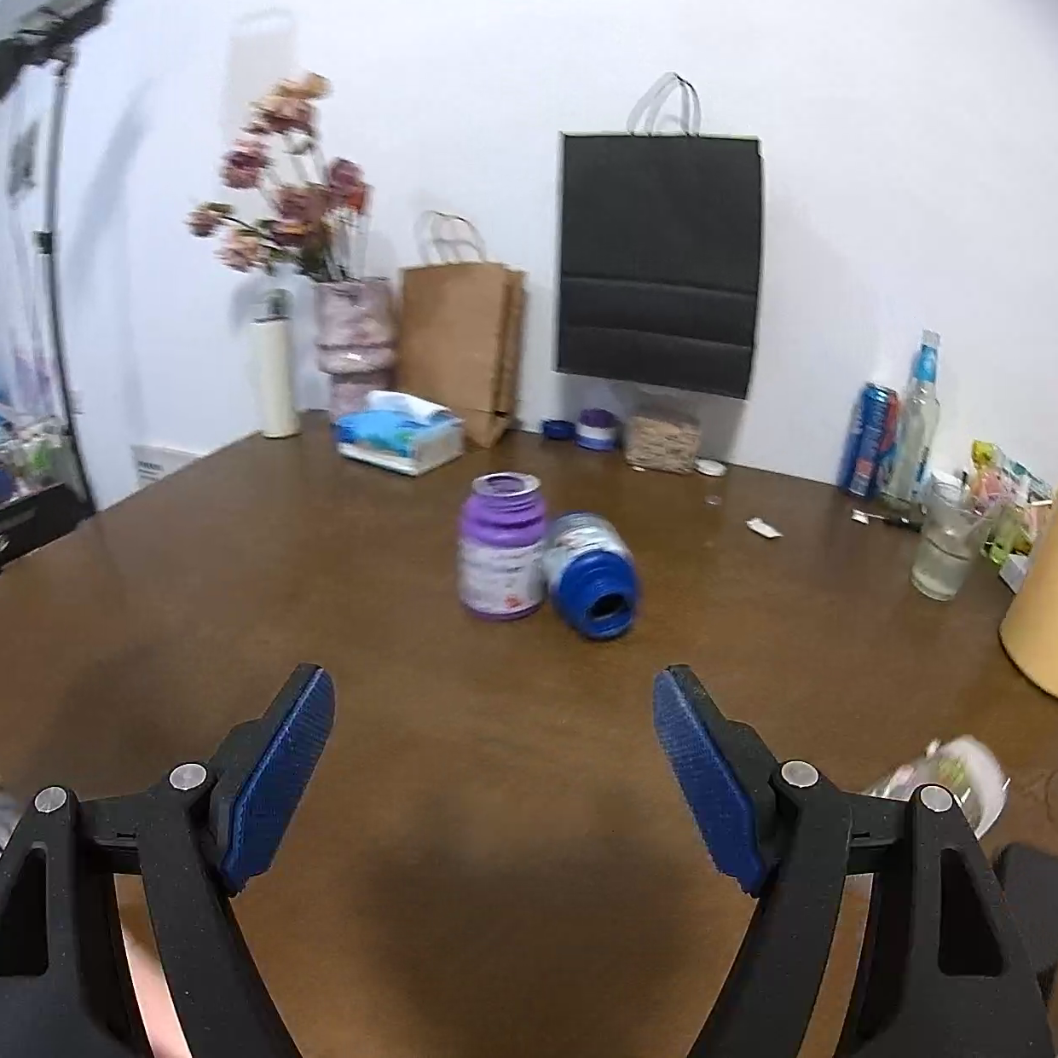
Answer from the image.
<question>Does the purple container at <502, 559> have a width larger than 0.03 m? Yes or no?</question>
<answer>yes</answer>
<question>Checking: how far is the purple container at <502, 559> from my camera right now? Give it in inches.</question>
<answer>14.5 in</answer>
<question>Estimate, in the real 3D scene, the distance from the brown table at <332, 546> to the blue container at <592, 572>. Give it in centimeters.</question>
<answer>25.7 cm</answer>
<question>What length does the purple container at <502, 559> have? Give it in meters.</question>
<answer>0.110 m</answer>
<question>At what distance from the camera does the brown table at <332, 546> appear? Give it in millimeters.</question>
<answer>483 mm</answer>
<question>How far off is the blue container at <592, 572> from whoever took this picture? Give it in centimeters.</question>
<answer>35.3 cm</answer>
